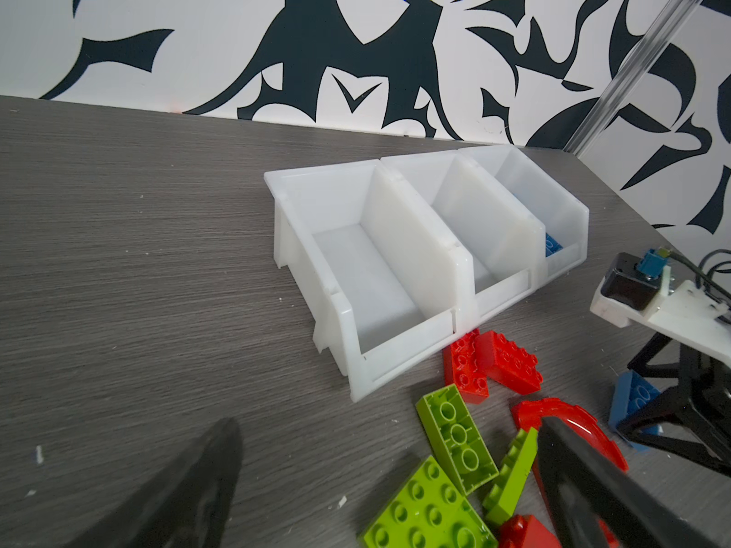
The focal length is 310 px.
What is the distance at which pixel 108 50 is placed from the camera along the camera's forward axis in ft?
1.275

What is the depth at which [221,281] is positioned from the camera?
28.5cm

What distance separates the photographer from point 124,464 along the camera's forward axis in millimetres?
198

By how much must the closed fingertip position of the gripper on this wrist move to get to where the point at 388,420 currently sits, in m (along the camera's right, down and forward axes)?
(0.014, 0.060, 0.150)

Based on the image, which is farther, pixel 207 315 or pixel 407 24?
pixel 407 24

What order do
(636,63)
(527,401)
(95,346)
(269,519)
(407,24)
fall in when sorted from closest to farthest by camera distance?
(269,519), (95,346), (527,401), (407,24), (636,63)

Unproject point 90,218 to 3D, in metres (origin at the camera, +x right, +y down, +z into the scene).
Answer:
(-0.251, -0.049, 0.296)

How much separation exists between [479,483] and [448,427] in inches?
1.46

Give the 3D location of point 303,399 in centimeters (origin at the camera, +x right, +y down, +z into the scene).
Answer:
(-4.6, 8.9, 24.0)

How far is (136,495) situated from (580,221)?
18.10 inches

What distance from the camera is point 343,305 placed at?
0.681 ft

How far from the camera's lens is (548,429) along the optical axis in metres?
0.083

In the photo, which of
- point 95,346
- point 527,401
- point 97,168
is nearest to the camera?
point 95,346

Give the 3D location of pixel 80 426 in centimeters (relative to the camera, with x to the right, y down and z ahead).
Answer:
(-17.5, 8.7, 20.4)

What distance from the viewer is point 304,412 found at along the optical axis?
0.235 m

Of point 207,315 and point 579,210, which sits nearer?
point 207,315

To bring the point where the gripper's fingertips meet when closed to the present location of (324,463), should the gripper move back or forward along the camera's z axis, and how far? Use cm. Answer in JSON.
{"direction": "forward", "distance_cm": 12.3}

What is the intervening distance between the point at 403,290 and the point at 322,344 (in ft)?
0.352

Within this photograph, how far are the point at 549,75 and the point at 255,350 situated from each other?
0.710m

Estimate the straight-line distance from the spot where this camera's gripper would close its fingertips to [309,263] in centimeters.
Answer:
14.5

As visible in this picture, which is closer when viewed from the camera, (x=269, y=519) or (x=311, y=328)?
(x=269, y=519)

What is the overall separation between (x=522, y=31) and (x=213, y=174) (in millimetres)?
553

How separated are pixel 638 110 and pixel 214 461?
90.7cm

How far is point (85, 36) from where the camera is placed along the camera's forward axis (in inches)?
14.75

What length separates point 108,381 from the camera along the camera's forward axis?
221mm

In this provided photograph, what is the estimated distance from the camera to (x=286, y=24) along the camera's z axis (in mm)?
414

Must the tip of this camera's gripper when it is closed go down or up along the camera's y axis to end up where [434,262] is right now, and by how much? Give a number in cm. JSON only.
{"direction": "up", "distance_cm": 5.8}
